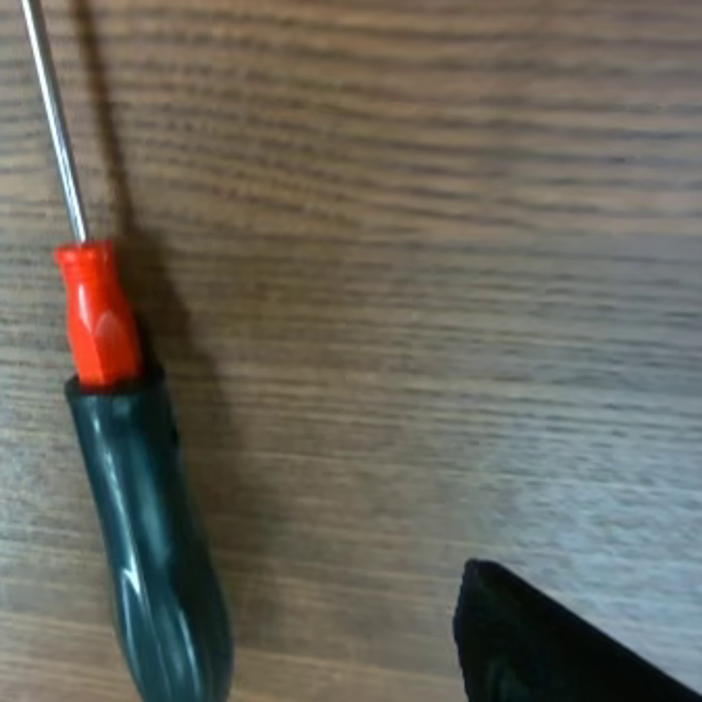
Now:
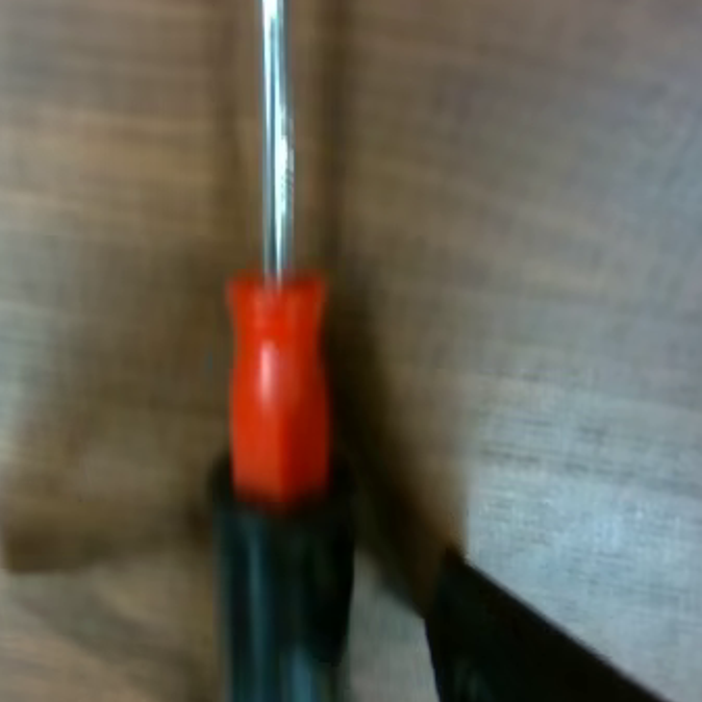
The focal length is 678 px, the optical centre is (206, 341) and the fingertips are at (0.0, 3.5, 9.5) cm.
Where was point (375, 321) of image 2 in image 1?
[169, 271]
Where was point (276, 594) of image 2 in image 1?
[118, 454]
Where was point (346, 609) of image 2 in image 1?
[175, 454]
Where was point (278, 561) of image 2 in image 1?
[115, 426]
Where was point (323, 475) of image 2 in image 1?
[135, 366]
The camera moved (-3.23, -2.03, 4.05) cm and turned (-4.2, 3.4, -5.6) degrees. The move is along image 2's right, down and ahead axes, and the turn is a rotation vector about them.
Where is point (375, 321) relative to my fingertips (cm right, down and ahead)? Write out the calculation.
Match in image 1: (169, 271)
Lens distortion: small
With the camera's turn undone = (169, 271) rotated by (4.2, -3.4, 5.6) degrees = (137, 215)
Disparity in x = 137 - 375 = -238 px
Pixels from centre = 137 - 206 = -69 px
Depth = (focal length * move right - pixels from centre * move ahead) / disparity = (678 * (-3.23) - (-69) * 4.05) / (-238) = (-2189.94 - (-279.45)) / (-238) = -1910.49 / (-238) = 8.0 cm
Right of the camera = (x - centre x) * depth / focal length = (375 - 206) * 8.0 / 678 = 2.0 cm
Down from the camera = (y - centre y) * depth / focal length = (321 - 341) * 8.0 / 678 = -0.2 cm
From the fingertips = (right, down, depth) - fingertips = (2.0, -0.2, 8.0) - (0.0, 3.5, 9.5) = (2.0, -3.7, -1.5) cm
Would the fingertips close on that exact spot? no
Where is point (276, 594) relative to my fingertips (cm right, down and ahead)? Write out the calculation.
Match in image 1: (118, 454)
Lens distortion: small
With the camera's turn undone = (118, 454) rotated by (4.2, -3.4, 5.6) degrees = (70, 393)
Disparity in x = 70 - 276 = -206 px
Pixels from centre = 70 - 206 = -136 px
Depth = (focal length * move right - pixels from centre * move ahead) / disparity = (678 * (-3.23) - (-136) * 4.05) / (-206) = (-2189.94 - (-550.8)) / (-206) = -1639.14 / (-206) = 8.0 cm
Right of the camera = (x - centre x) * depth / focal length = (276 - 206) * 8.0 / 678 = 0.8 cm
Down from the camera = (y - centre y) * depth / focal length = (594 - 341) * 8.0 / 678 = 3.0 cm
From the fingertips = (right, down, depth) - fingertips = (0.8, 3.0, 8.0) - (0.0, 3.5, 9.5) = (0.8, -0.5, -1.5) cm
Would the fingertips close on that exact spot? maybe
